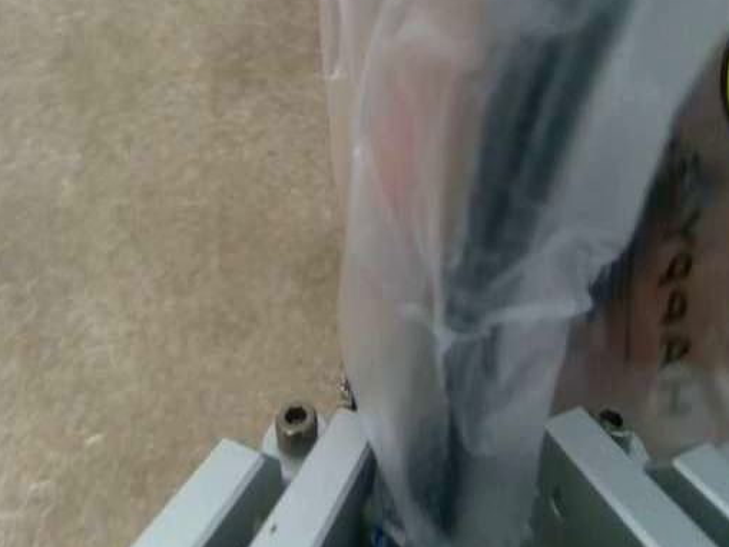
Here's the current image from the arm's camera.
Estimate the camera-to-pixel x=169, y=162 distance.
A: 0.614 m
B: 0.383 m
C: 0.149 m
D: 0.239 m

B: 0.383 m

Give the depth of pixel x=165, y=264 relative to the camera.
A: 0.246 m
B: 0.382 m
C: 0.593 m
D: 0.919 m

B: 0.382 m

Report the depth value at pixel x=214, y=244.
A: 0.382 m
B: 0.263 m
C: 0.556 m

A: 0.382 m

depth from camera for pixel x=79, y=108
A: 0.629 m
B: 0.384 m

B: 0.384 m

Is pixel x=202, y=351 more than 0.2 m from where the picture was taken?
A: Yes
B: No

A: Yes

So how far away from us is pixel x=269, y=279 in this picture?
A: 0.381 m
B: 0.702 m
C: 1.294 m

A: 0.381 m

